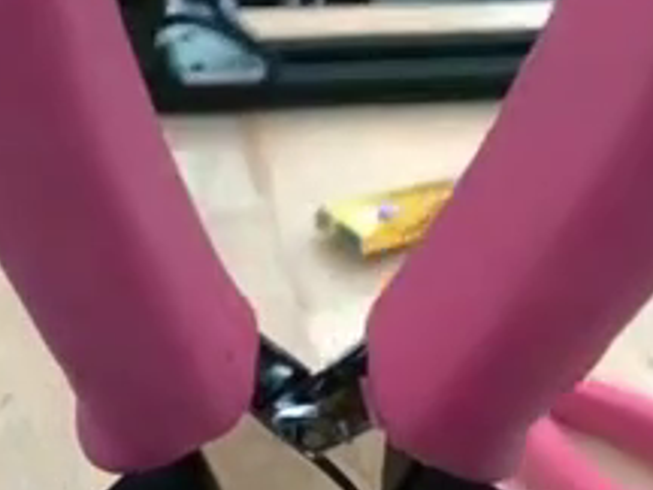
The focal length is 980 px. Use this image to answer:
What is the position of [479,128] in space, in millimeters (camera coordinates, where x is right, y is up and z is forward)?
(86, 67, 599)

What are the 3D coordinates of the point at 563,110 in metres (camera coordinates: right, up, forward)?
(0.017, 0.010, 0.074)

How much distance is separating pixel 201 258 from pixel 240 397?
0.045 feet

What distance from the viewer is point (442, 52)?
0.663 m

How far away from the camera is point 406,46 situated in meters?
0.661

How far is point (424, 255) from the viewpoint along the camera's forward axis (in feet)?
0.281

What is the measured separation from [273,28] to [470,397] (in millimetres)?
640

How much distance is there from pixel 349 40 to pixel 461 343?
1.966ft

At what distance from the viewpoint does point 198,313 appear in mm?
79

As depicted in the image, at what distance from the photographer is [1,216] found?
7.0 cm

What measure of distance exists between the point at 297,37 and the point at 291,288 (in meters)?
0.276

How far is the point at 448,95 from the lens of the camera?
2.061 feet

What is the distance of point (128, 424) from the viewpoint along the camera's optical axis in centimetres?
8.3

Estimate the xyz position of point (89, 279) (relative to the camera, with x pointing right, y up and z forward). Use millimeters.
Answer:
(-18, -3, 73)

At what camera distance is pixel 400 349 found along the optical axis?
86 millimetres

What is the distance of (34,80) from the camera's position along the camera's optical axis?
6.4cm
